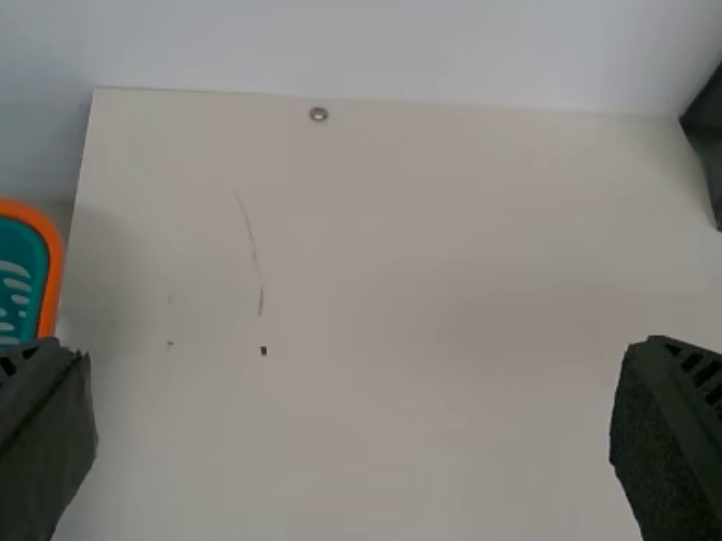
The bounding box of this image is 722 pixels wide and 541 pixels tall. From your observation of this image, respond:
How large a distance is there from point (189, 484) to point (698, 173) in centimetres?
47.0

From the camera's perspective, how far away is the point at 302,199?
0.531m

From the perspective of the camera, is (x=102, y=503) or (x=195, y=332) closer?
(x=102, y=503)

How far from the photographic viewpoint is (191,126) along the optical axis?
21.84 inches

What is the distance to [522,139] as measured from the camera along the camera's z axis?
589 millimetres

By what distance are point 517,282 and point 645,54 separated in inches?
8.71

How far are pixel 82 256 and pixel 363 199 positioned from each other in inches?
7.77

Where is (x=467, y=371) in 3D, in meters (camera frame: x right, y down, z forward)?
(0.070, 0.067, 0.472)

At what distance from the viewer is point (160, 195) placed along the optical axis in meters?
0.519

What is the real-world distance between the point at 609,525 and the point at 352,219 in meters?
0.268

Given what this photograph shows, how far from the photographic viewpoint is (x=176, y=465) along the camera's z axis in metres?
0.419

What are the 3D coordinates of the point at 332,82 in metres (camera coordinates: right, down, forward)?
(-0.022, -0.147, 0.574)

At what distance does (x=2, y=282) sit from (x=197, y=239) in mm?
130

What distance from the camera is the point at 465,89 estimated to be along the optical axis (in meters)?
0.589

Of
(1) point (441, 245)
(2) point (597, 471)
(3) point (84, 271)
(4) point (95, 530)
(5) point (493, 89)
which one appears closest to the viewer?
(4) point (95, 530)

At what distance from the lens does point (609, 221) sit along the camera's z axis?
21.86 inches

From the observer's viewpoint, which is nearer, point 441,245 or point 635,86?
point 441,245

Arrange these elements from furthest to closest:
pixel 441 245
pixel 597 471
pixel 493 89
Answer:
pixel 493 89 → pixel 441 245 → pixel 597 471

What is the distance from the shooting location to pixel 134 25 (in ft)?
1.710

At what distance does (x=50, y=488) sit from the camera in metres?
0.102

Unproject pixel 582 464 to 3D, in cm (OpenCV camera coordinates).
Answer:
(14.1, 12.3, 44.7)

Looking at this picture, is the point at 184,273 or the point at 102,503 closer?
the point at 102,503

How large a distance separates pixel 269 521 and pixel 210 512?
3.4 cm
